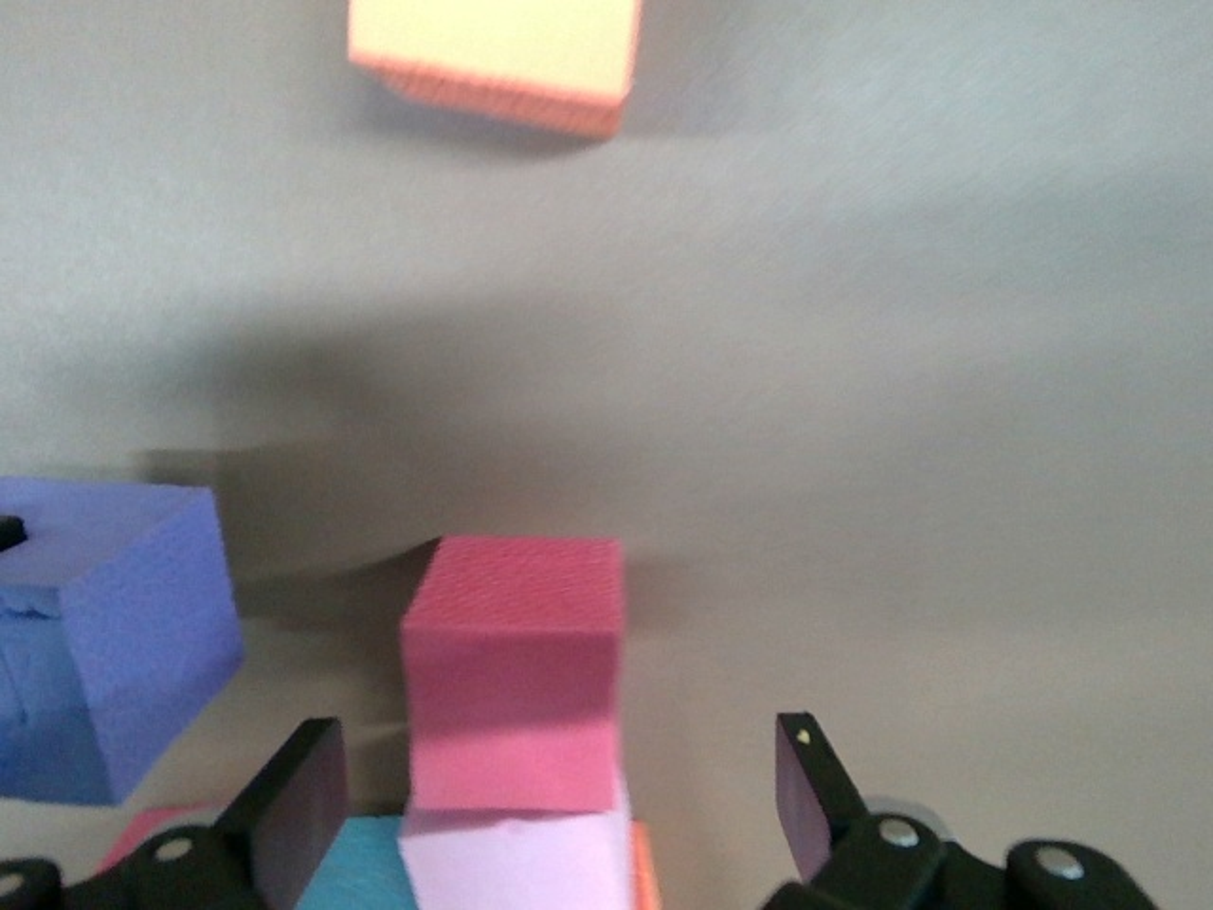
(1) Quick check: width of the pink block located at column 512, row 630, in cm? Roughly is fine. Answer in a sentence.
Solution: To grasp the pink block located at column 512, row 630, the gripper must open about 6 cm.
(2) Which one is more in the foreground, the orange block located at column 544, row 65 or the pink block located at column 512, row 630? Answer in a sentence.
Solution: Between the pink block located at column 512, row 630 and the orange block located at column 544, row 65, the nearer to the camera turns out to be the orange block.
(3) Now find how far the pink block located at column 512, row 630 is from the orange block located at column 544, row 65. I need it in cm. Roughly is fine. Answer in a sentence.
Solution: The distance from the orange block located at column 544, row 65 to the pink block located at column 512, row 630 is 13 cm.
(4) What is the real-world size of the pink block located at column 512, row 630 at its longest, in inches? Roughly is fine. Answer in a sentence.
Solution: Measured end to end, the pink block located at column 512, row 630 is approximately 3 in.
